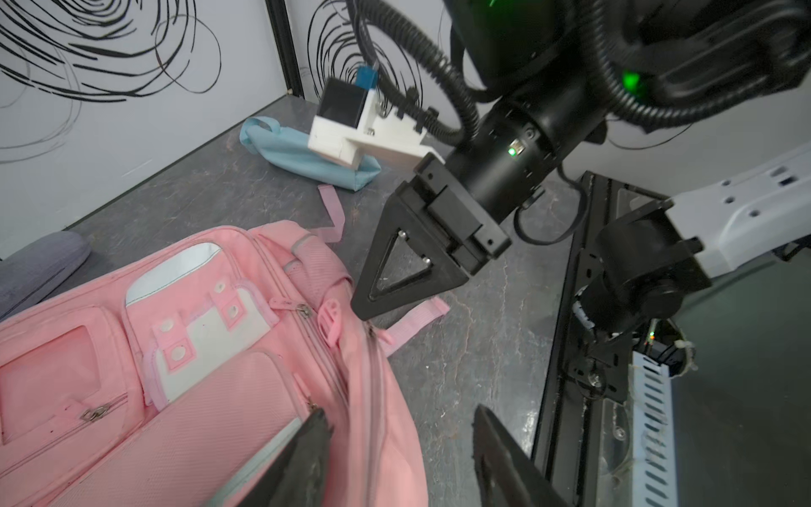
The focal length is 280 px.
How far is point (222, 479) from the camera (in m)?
0.216
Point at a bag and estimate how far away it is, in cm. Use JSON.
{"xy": [167, 372], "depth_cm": 26.5}
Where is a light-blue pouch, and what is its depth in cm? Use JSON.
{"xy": [280, 143], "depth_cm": 47.9}
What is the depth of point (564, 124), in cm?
16.2
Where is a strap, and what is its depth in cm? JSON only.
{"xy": [330, 203], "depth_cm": 48.3}
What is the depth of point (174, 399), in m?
0.251
